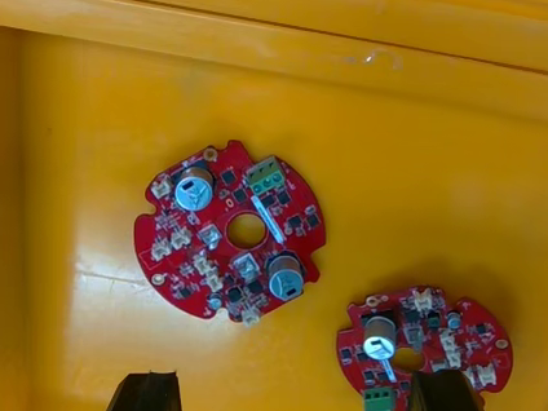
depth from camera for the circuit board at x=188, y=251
Around 9.7 inches.
